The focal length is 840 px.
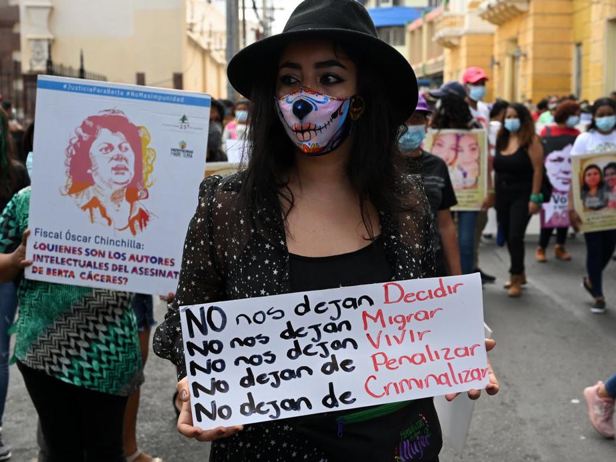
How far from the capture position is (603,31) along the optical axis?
2061 centimetres

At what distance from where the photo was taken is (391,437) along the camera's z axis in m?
2.15

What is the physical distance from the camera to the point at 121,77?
30230mm

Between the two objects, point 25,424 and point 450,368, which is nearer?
point 450,368

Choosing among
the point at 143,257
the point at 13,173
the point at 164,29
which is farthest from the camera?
the point at 164,29

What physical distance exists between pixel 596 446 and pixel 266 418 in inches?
128

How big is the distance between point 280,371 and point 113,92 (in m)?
1.71

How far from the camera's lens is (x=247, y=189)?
2276 mm

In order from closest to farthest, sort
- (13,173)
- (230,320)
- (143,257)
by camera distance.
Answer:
(230,320), (143,257), (13,173)

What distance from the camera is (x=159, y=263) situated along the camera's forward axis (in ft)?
11.0

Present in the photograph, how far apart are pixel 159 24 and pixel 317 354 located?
29.5 m

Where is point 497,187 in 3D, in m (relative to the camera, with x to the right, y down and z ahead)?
(1.94, -0.45, 8.54)

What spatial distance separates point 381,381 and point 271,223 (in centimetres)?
50

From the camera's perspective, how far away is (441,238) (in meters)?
5.08

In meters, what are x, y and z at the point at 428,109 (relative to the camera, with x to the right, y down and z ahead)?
(0.79, -0.80, 5.49)

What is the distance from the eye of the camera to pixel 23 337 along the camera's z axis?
3.46 metres

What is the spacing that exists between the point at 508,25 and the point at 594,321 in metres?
23.4

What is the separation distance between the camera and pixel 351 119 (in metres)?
2.38

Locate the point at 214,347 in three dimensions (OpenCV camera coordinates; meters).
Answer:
(-0.23, 0.29, 2.06)

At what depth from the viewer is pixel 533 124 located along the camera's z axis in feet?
27.3

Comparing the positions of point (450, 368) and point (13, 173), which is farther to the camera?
point (13, 173)

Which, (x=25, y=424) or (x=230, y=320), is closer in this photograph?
(x=230, y=320)

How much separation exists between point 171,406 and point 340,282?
3633 mm
